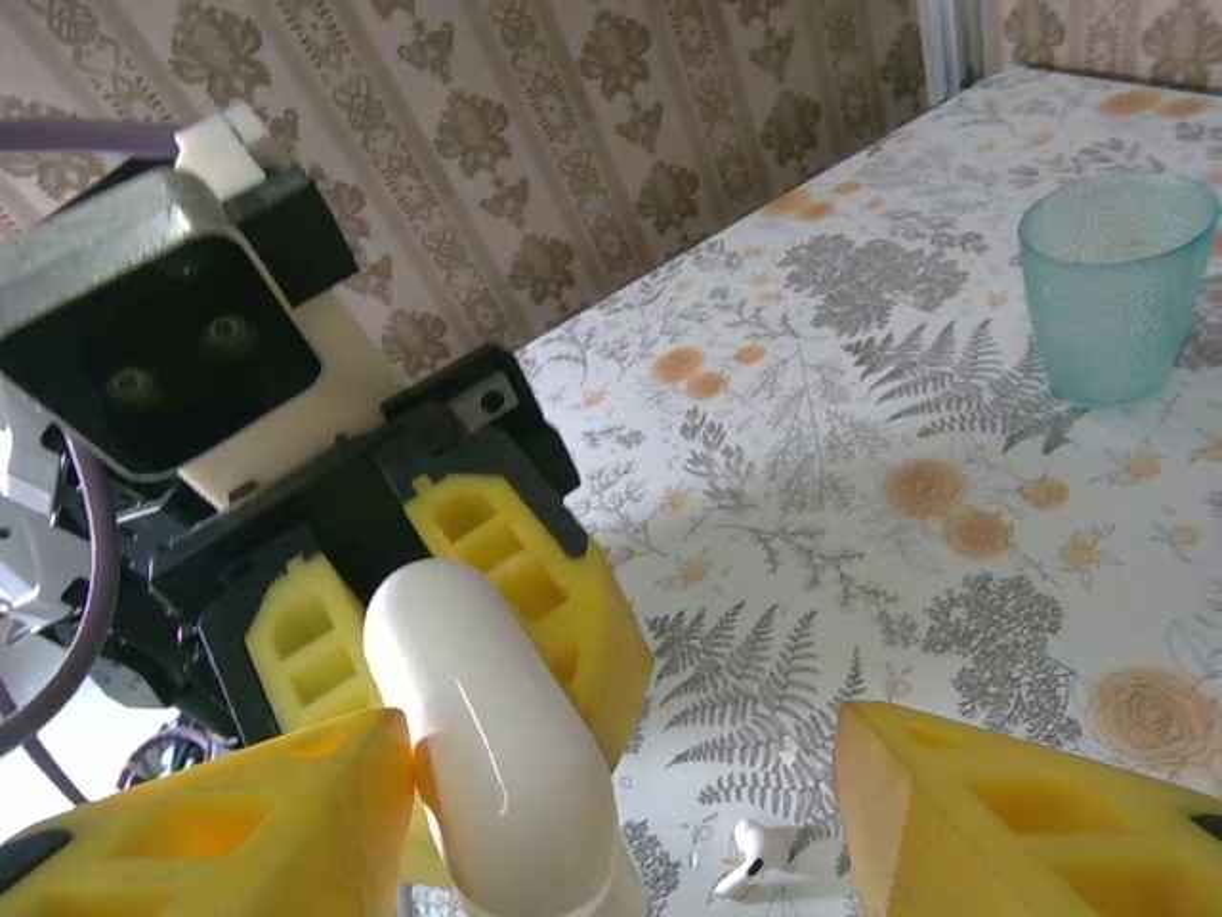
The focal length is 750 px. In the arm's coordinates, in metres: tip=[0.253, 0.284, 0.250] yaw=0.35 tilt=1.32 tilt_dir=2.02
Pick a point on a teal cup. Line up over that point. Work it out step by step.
Teal cup: at (1110, 281)
Where the gripper would land: (626, 742)
Error right in the image ≈ 0.179 m
Error up in the image ≈ 0.245 m
Image right, in the arm's axes = (cos(yaw), sin(yaw)) = (cos(0.35), sin(0.35)) = (0.939, 0.343)
Image up, in the arm's axes = (-sin(yaw), cos(yaw)) = (-0.343, 0.939)
Move = error right · image right + error up · image up = 0.179 · (0.939, 0.343) + 0.245 · (-0.343, 0.939) = (0.084, 0.291) m
New position = tip + move = (0.253, 0.284) + (0.084, 0.291) = (0.337, 0.575) m
Distance to move = √(0.084² + 0.291²) = 0.303 m
Already lined up (within 0.02 m)? 0.303 ≥ 0.02, so no
